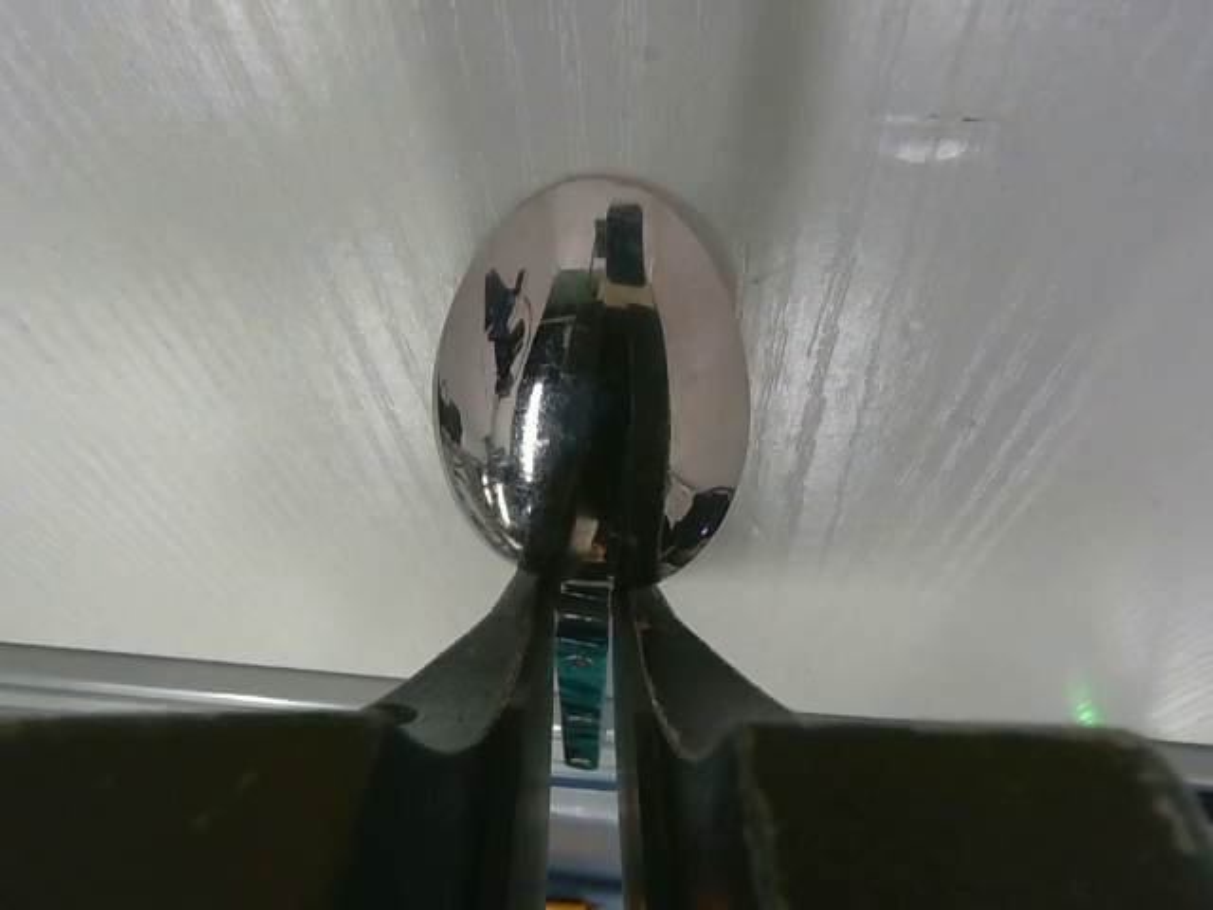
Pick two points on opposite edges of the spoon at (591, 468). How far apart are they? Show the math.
Actual size ≈ 4.6 cm
Edges: (470, 519), (748, 403)
Size in pixels = √((748 − 470)² + (519 − 403)²) = 301 px
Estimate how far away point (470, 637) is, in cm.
9.9
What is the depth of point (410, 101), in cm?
7.4
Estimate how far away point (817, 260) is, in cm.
8.5
